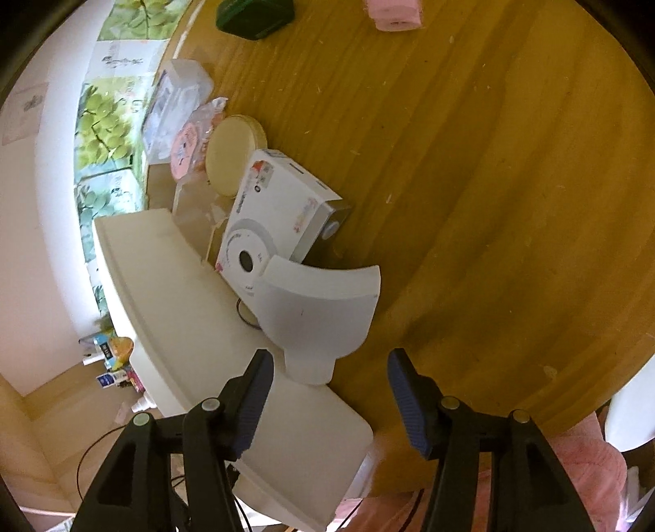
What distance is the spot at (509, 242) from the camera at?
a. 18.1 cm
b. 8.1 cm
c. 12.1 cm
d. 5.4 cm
b. 8.1 cm
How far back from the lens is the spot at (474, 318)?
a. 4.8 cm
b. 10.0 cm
b. 10.0 cm
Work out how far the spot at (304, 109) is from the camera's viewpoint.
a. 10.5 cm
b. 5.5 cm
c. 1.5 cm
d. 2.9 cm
a. 10.5 cm
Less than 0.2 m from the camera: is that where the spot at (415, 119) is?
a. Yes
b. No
a. Yes
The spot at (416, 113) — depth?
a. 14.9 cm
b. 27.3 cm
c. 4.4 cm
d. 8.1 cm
d. 8.1 cm
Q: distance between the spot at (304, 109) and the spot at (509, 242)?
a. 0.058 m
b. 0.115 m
b. 0.115 m
